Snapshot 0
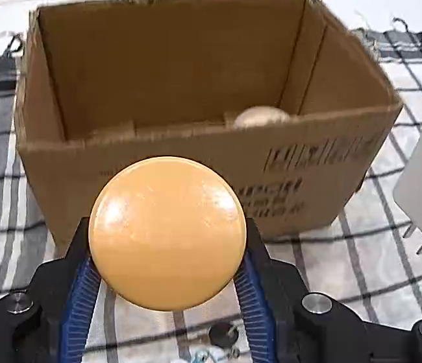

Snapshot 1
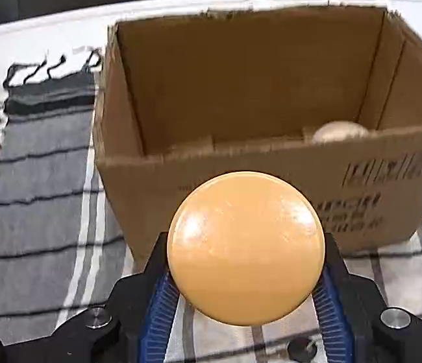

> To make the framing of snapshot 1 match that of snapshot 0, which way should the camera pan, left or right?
Right
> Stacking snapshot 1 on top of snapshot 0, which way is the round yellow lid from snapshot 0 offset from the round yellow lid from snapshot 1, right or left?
Left
